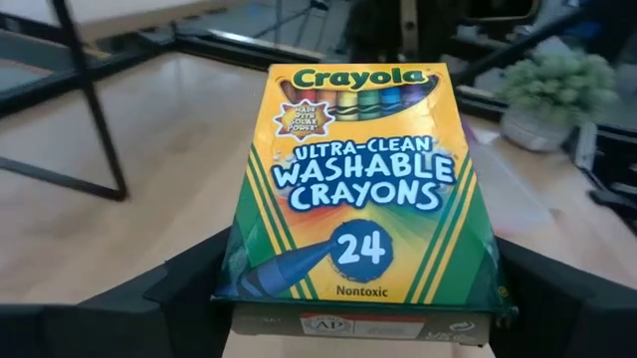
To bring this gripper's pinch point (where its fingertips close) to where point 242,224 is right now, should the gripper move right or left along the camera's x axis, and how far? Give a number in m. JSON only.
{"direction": "left", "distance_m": 0.032}

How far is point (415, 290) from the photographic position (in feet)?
0.243

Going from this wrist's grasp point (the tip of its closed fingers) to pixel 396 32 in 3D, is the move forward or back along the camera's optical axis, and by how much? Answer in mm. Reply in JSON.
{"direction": "forward", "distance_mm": 106}

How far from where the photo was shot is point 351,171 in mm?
95

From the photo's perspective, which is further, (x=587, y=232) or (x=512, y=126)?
(x=512, y=126)

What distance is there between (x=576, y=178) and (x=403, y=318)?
50.8 cm

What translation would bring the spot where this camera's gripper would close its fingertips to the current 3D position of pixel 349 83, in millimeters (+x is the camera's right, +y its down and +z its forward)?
(1, -56, 11)

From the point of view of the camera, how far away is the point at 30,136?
13.10 inches

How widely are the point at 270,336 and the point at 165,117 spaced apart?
12.49 inches

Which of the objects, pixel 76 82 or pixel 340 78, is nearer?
pixel 340 78

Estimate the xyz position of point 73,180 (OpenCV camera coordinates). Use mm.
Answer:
(-225, -1, 290)

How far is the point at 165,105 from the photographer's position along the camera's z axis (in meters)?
0.435

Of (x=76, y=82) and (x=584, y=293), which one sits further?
(x=76, y=82)

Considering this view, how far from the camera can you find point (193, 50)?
61.7 cm

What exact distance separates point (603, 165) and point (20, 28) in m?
0.782

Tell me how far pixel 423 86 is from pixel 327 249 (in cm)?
7.2

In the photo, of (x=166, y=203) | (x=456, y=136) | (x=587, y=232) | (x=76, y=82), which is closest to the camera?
(x=456, y=136)

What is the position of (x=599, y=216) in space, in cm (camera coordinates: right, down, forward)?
(33.3, 4.1, 38.1)

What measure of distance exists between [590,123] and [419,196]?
50.7 centimetres

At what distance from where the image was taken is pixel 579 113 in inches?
17.03

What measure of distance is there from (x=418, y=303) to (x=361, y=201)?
0.029m

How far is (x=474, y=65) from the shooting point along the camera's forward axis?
556mm

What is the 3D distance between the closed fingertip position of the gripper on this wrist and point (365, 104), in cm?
4.6

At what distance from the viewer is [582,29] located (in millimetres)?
487

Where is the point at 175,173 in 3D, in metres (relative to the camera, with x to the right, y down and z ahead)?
(-0.146, -0.009, 0.323)

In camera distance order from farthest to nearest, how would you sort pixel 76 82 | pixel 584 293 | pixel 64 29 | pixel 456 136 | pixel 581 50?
pixel 581 50
pixel 76 82
pixel 64 29
pixel 456 136
pixel 584 293

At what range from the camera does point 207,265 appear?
76 mm
